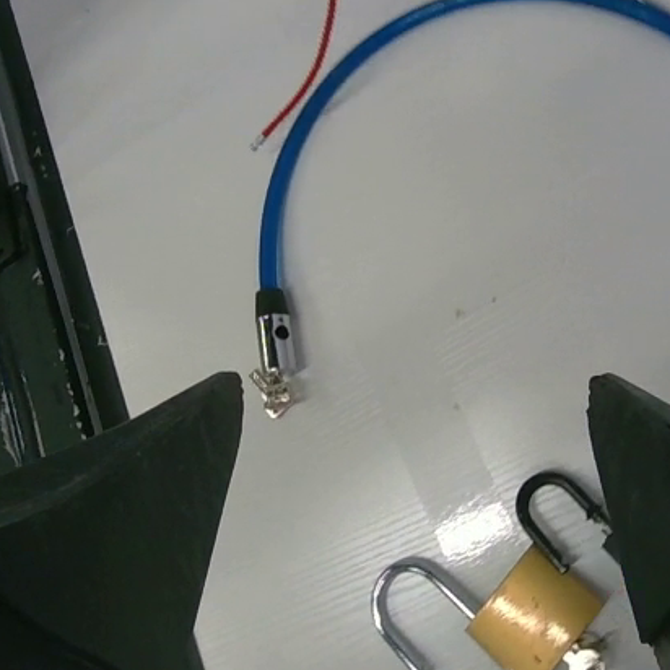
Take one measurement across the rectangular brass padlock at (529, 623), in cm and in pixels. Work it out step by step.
Real size ≈ 6.5 cm
Edges: (498, 662), (571, 572)
Size in the image = √((571 - 498)² + (662 - 572)²) = 116 px
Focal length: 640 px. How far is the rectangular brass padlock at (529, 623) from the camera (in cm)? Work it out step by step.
Depth = focal length · real size / size in the image = 640 · 6.5 / 116 = 35.9 cm
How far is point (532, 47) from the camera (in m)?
0.439
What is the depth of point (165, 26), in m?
0.550
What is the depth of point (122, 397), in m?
0.503
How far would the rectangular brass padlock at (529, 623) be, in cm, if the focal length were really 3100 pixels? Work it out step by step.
Depth = focal length · real size / size in the image = 3100 · 6.5 / 116 = 173.7 cm
